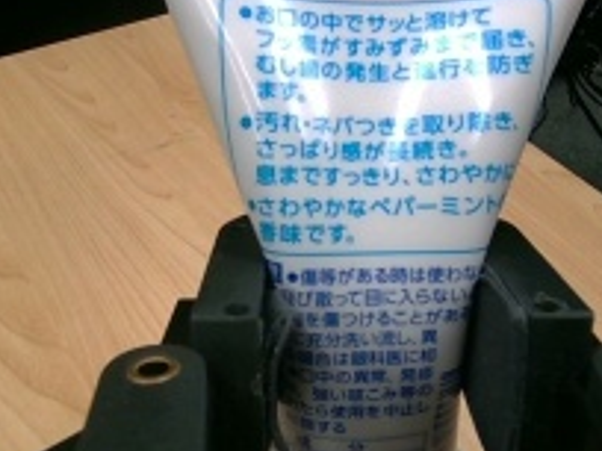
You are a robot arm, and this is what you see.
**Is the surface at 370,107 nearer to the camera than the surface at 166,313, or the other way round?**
surface at 370,107

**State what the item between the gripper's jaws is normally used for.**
It is toothpaste, normally used for cleaning teeth and helping prevent cavities.

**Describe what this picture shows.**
A white tube printed with blue Japanese text is between the black jaws of a gripper, above a light wood-grain surface.

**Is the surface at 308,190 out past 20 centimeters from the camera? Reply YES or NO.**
NO.

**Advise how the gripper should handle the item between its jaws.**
Hold it gently but securely, since squeezing too hard could deform it or force out its contents.

